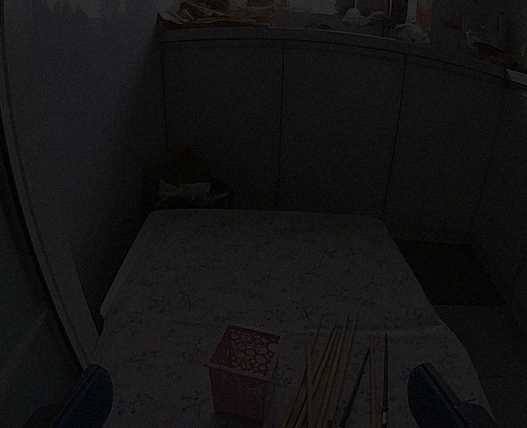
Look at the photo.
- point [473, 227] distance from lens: 131.5cm
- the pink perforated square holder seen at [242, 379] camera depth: 37.3cm
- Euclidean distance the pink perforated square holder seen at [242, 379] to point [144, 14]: 101.0cm
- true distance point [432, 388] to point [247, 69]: 117.2cm
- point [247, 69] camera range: 113.2cm
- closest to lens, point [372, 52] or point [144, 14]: point [144, 14]
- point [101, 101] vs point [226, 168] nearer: point [101, 101]
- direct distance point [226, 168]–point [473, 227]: 100.3cm
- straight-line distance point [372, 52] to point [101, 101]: 82.9cm
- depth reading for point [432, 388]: 8.8cm
